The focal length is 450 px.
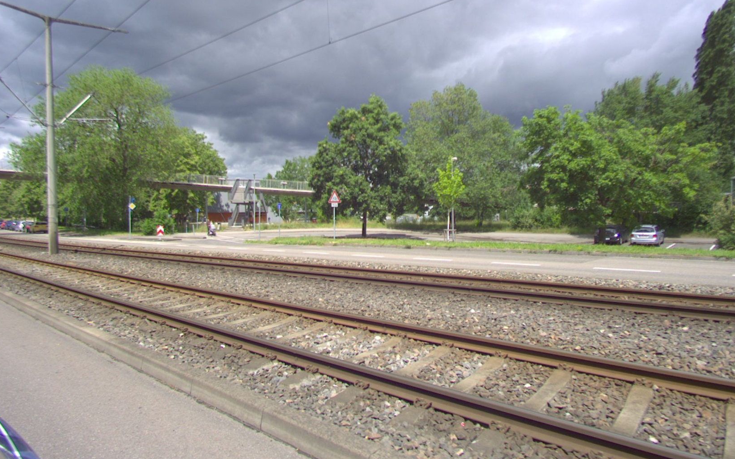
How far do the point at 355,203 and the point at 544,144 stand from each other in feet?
53.1

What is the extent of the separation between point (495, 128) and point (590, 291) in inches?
1716

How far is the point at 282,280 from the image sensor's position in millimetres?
10042

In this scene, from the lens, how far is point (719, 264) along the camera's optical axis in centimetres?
1293

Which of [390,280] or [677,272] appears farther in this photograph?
[677,272]

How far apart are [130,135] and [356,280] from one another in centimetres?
4486

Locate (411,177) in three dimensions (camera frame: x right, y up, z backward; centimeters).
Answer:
(373, 432, -3816)

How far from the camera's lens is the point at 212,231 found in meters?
44.1

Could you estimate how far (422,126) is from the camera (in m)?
45.7

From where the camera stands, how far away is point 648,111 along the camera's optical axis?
35.3 metres

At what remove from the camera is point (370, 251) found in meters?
20.5

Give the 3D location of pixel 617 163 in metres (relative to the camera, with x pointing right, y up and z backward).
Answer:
(11.38, 2.91, -20.42)

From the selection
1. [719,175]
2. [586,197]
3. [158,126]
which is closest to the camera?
[586,197]

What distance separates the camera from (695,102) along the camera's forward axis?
35.7m

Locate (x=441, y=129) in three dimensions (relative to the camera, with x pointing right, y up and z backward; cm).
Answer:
(772, 1005, -4625)

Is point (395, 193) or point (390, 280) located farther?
point (395, 193)

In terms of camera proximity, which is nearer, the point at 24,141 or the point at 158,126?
the point at 24,141

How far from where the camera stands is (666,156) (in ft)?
68.3

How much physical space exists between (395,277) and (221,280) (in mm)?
4020

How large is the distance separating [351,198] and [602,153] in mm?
18773

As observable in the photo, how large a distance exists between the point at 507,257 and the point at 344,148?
21.5m

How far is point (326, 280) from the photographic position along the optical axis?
9.94 m

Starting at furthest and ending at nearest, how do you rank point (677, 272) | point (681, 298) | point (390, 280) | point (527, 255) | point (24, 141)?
1. point (24, 141)
2. point (527, 255)
3. point (677, 272)
4. point (390, 280)
5. point (681, 298)
